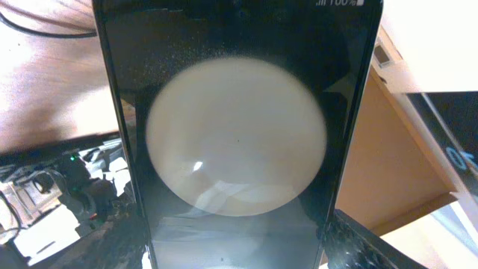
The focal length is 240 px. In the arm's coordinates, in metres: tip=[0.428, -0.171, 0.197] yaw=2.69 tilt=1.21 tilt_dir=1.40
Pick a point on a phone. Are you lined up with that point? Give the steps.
Phone: at (237, 73)
Going straight down, the gripper lands at: (237, 220)
Offset right in the image ≈ 0.030 m
Offset up in the image ≈ 0.026 m
Image right, in the arm's axes = (cos(yaw), sin(yaw)) = (cos(2.69), sin(2.69)) = (-0.900, 0.436)
Image up, in the arm's axes = (-sin(yaw), cos(yaw)) = (-0.436, -0.900)
Move = offset right × image right + offset up × image up = 0.030 × (-0.900, 0.436) + 0.026 × (-0.436, -0.900) = (-0.038, -0.010) m
Goal = tip + move = (0.428, -0.171) + (-0.038, -0.010) = (0.390, -0.181) m
Distance to move = √((-0.038)² + (-0.010)²) = 0.039 m
Lined up (within 0.02 m)? 0.039 ≥ 0.02, so no
